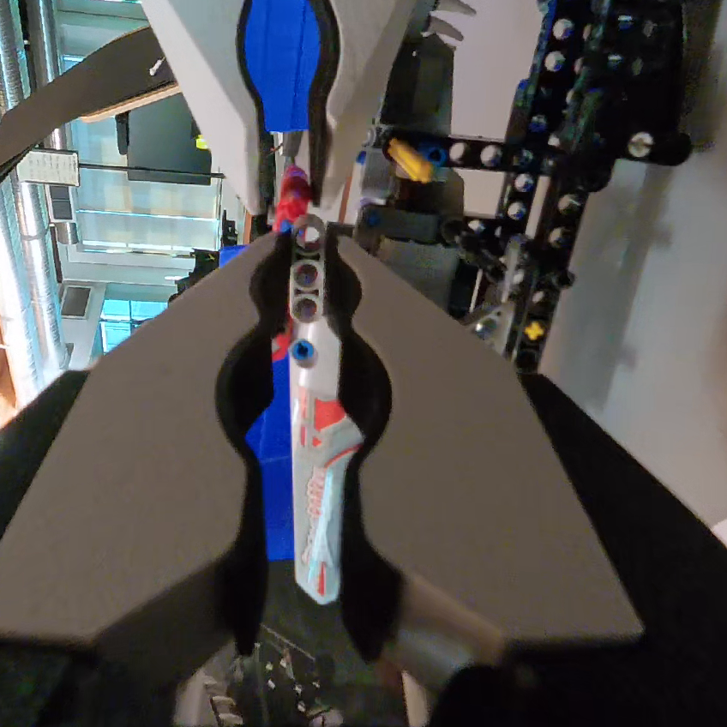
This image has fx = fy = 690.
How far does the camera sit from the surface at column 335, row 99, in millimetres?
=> About 148 millimetres
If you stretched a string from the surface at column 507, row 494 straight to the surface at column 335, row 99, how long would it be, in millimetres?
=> About 101 millimetres
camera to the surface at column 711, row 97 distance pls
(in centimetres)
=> About 16 centimetres
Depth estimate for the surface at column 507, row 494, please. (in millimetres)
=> About 82 millimetres
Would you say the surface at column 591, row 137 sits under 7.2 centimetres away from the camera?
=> No
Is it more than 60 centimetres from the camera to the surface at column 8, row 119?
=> Yes
